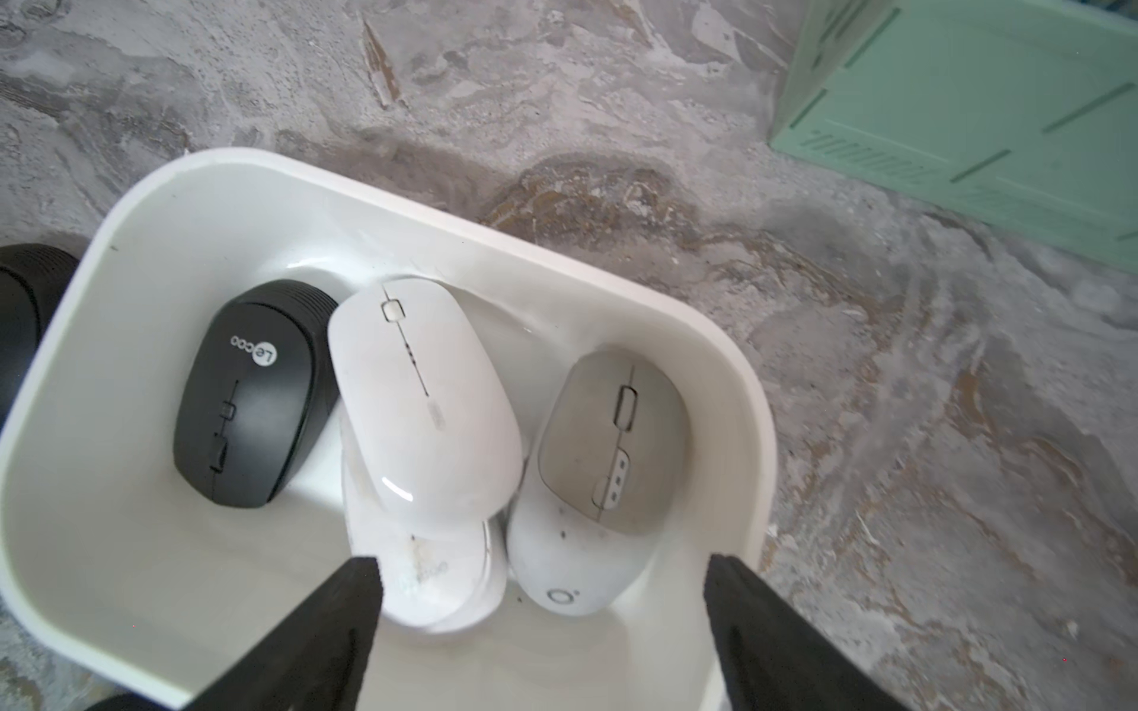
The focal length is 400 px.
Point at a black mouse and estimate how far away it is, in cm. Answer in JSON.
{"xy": [258, 398], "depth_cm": 16.9}
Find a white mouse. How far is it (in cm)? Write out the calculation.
Position in the image: (606, 457)
Edge pixels: (529, 459), (667, 511)
Size in pixels = sqrt((667 - 529)^2 + (511 - 459)^2) = 147 px
Physical size ≈ 6.0 cm
Depth = focal length * physical size / size in pixels = 400 * 6.0 / 147 = 16.3 cm
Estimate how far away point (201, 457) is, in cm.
17.4
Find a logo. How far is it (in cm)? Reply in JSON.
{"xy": [262, 351], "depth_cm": 17.0}
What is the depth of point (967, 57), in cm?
14.6
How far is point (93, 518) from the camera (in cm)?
14.9
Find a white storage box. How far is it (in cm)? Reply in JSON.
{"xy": [148, 581], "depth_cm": 14.8}
